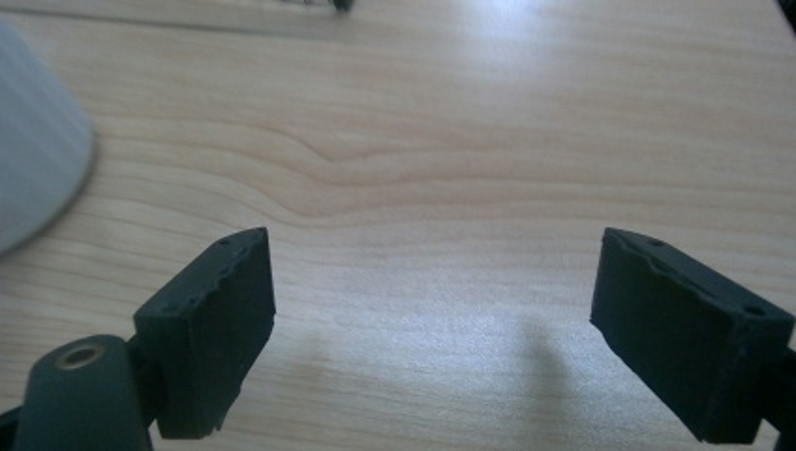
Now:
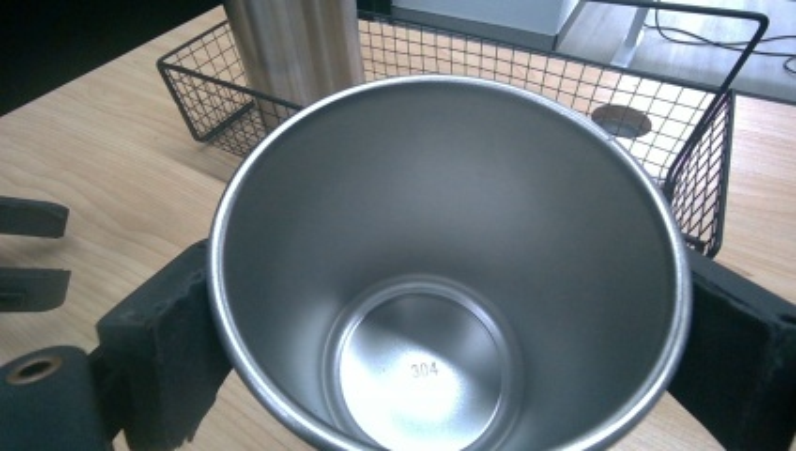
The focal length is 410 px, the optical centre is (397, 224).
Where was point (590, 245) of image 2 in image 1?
out of view
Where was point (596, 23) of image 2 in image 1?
out of view
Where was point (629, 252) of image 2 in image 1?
out of view
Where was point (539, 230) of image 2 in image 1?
out of view
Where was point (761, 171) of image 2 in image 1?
out of view
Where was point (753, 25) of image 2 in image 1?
out of view
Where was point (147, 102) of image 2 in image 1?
out of view
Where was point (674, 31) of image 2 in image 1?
out of view
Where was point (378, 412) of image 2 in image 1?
out of view
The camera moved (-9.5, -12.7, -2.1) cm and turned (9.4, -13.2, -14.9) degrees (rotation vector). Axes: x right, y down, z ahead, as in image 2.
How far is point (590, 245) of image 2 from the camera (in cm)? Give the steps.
Match in image 1: out of view, so can't triangulate
Estimated depth ~ 8.7 cm
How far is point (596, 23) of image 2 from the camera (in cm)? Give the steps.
Match in image 1: out of view, so can't triangulate
Estimated depth ~ 186.0 cm
